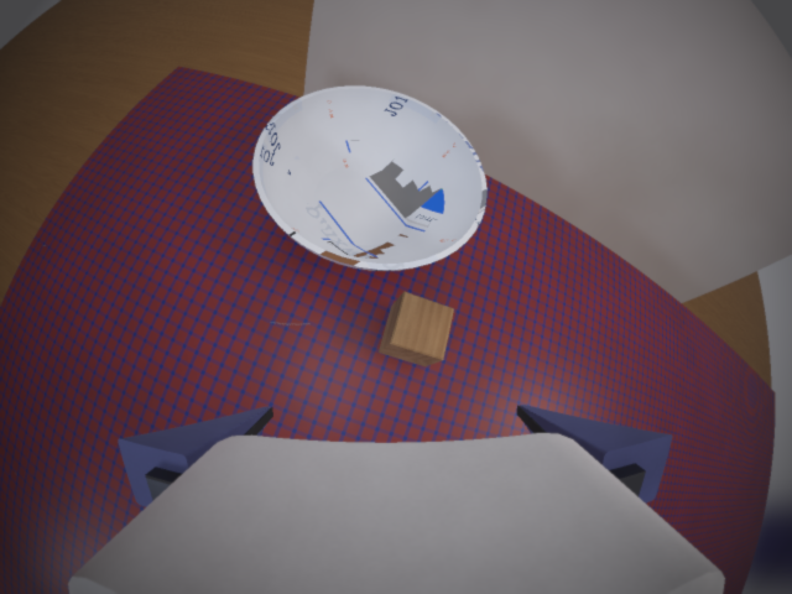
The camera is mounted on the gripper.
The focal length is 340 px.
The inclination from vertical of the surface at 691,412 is 90 degrees.
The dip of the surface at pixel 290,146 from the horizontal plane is 55 degrees.
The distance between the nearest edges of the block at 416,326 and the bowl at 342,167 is 14mm.
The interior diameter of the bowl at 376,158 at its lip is 142mm.
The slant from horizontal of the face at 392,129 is 54 degrees.
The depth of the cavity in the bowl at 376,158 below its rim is 49mm.
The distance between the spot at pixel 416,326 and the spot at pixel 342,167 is 139mm.
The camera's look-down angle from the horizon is 66 degrees.
